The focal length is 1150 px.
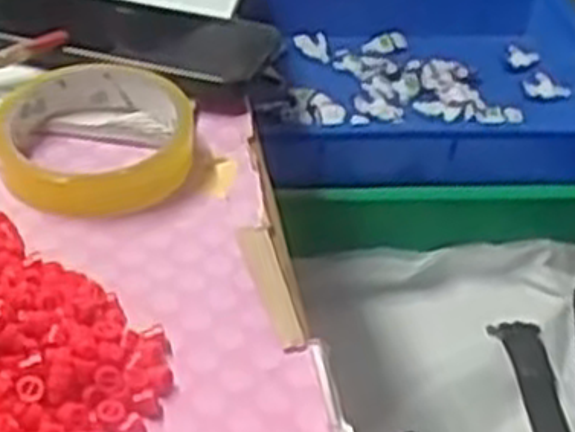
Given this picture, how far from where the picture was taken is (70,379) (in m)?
0.39

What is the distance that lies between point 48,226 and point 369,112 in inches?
34.48

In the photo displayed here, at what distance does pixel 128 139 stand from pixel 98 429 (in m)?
0.20

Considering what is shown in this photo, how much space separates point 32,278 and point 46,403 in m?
0.07

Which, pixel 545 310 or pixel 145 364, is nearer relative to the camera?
pixel 145 364

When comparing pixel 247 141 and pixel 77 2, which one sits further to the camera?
pixel 77 2

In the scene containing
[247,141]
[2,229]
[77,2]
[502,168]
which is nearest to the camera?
[2,229]

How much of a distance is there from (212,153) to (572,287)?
20.86 inches

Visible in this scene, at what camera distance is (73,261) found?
476 millimetres

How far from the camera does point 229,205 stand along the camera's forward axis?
0.51 metres

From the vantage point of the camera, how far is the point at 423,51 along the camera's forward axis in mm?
1518

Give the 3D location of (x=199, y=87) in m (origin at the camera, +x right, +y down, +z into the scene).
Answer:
(-0.045, -0.064, 0.579)

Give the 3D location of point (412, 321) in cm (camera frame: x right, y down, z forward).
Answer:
(10.2, 8.7, 95.9)

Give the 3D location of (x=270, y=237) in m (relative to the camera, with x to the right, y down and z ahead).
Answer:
(-0.007, 0.009, 0.493)

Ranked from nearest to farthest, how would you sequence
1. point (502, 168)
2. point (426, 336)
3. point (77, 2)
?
point (77, 2), point (426, 336), point (502, 168)

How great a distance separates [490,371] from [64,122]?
443 mm

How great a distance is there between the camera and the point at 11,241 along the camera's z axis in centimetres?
47.1

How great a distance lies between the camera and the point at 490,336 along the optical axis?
3.046 feet

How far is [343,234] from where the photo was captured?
951 millimetres

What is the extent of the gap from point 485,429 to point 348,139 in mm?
437

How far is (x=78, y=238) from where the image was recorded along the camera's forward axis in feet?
1.61

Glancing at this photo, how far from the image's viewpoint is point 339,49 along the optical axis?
5.004 ft

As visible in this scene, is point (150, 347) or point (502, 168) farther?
point (502, 168)
